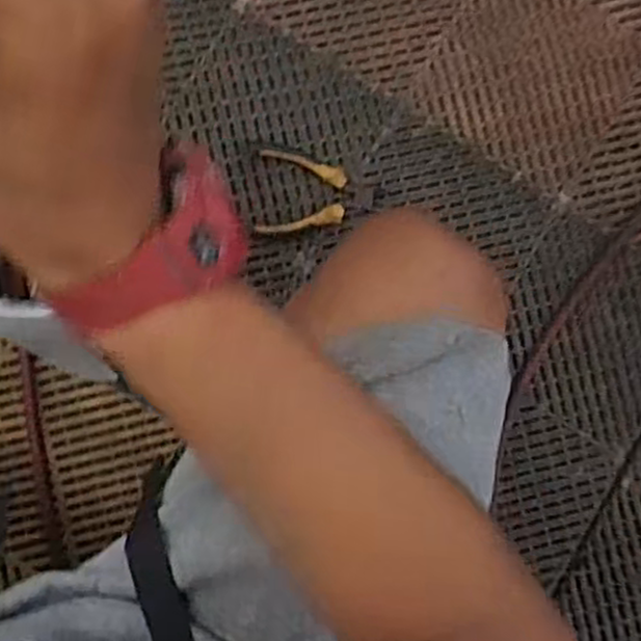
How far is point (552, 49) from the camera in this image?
0.851 m

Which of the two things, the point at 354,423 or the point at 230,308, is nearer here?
the point at 230,308

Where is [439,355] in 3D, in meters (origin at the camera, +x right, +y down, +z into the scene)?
(0.072, 0.021, 0.480)

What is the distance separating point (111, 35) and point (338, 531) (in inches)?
8.12

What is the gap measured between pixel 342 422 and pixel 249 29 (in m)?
0.629

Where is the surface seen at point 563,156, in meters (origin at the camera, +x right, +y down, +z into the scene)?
(0.257, -0.173, 0.846)

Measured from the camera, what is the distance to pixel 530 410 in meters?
0.831

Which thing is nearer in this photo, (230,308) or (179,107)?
(230,308)

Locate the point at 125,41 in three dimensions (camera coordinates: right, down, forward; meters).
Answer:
(-0.053, -0.075, 0.216)

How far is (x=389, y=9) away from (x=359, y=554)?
2.217 ft

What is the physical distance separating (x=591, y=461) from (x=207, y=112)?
0.538m

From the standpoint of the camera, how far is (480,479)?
20.14 inches

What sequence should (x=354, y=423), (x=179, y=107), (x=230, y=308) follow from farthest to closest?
(x=179, y=107), (x=354, y=423), (x=230, y=308)

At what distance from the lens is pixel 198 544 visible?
488 millimetres

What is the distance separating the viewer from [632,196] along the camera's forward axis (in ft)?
2.798

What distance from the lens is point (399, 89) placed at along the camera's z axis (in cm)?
84.5

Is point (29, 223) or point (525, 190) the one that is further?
point (525, 190)

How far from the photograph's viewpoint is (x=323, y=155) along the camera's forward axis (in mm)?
838

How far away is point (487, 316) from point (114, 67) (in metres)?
0.338

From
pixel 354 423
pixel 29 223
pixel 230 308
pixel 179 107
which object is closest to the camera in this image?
pixel 29 223

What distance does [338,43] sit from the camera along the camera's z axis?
0.843m

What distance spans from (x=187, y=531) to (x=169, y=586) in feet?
0.117

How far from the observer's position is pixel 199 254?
0.936 ft
